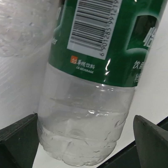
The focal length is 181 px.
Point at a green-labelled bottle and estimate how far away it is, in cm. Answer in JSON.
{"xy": [92, 100], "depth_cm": 10.4}
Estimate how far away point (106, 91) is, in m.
0.102
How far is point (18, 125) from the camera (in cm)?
11.3
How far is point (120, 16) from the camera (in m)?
0.086
